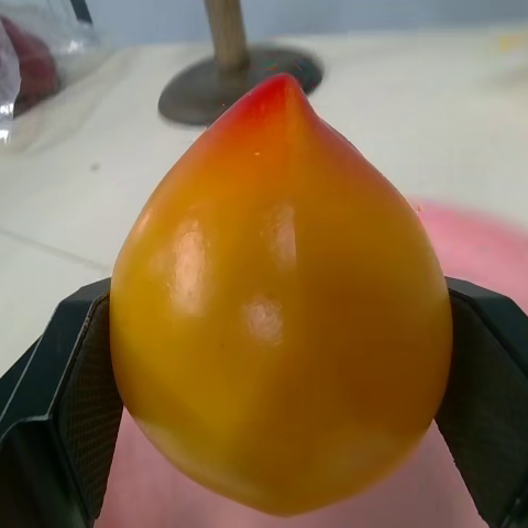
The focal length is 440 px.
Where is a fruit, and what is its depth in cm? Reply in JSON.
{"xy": [281, 323], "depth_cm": 6.2}
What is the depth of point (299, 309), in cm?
6.2
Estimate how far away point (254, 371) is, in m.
0.063
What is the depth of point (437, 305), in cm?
6.8
